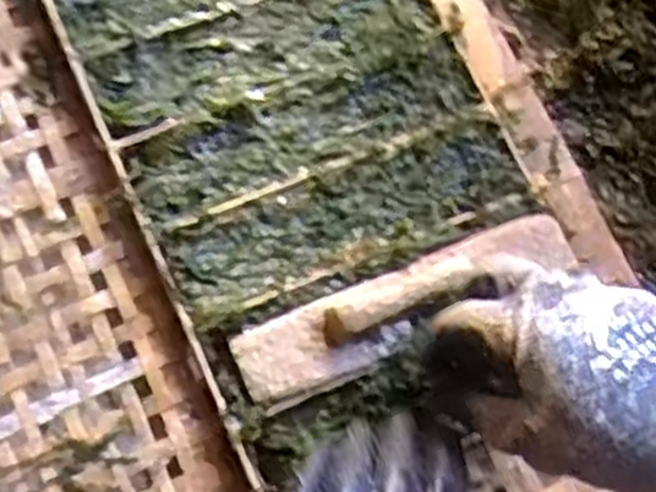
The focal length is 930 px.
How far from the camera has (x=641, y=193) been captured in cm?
71.8

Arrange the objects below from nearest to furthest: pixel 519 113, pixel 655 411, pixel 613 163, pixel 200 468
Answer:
pixel 655 411 < pixel 200 468 < pixel 519 113 < pixel 613 163

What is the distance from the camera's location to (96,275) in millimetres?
557

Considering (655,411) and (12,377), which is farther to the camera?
(12,377)

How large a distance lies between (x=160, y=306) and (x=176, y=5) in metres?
0.191

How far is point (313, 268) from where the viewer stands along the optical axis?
1.790ft

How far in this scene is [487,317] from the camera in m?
0.422

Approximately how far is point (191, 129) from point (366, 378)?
0.593 feet

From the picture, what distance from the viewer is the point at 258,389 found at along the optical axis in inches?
20.16

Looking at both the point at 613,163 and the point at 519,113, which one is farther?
the point at 613,163

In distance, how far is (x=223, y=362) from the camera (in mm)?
524

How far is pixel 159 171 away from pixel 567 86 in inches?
14.99

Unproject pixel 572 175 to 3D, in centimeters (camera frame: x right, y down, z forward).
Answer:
(15.7, -4.5, 59.4)

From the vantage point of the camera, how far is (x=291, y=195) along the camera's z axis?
0.557 meters

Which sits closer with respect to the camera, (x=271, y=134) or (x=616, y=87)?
(x=271, y=134)

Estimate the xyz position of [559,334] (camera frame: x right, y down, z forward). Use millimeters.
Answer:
(100, 38, 401)

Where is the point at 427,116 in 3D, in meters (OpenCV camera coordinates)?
(0.062, -0.081, 0.582)

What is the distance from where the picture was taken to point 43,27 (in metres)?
0.594

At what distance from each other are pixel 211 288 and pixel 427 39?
0.696 ft

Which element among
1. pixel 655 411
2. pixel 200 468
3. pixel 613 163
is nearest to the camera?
pixel 655 411

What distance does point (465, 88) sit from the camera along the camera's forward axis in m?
0.593

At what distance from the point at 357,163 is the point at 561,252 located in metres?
0.134

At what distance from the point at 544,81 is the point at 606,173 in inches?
4.15
